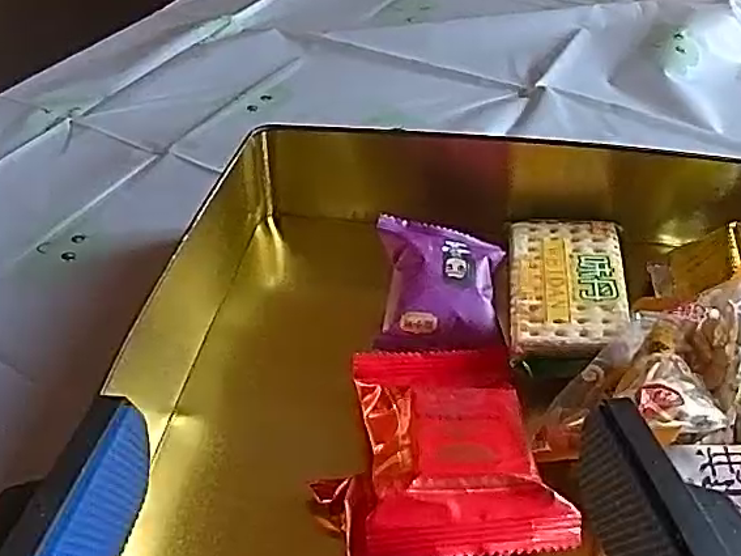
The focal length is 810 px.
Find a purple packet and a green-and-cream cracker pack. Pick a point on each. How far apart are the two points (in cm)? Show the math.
Purple packet: at (441, 280), depth ≈ 31.4 cm
Green-and-cream cracker pack: at (567, 287), depth ≈ 31.9 cm
Difference in the image plane ≈ 5.3 cm
Depth difference = 31.9 − 31.4 = 0.5 cm
Total distance = √(difference in the image plane² + depth difference²) = √(5.3² + 0.5²) = 5.3 cm
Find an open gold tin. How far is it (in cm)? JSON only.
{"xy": [512, 153], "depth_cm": 36.2}
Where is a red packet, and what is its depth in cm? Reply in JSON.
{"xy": [460, 457], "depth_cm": 22.9}
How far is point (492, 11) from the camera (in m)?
0.60
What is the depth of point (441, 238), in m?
0.33
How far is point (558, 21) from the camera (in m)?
0.57
